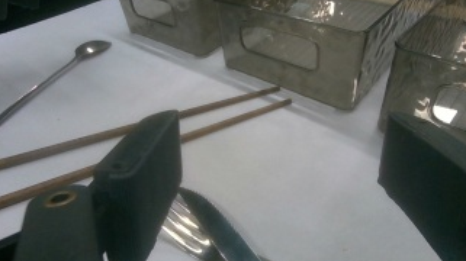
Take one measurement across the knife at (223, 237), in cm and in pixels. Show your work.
True size: about 1.4 cm
Edge pixels: (215, 245), (234, 230)
Size in pixels = sqrt((234 - 215)^2 + (245 - 230)^2) = 24 px
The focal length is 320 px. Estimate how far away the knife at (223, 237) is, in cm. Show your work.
Distance = focal length * true size / size in pixels = 320 * 1.4 / 24 = 18.7 cm
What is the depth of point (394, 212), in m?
0.200
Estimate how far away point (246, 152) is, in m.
0.248
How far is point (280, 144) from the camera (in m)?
0.253
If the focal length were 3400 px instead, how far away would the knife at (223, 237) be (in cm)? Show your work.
Distance = focal length * true size / size in pixels = 3400 * 1.4 / 24 = 198.3 cm
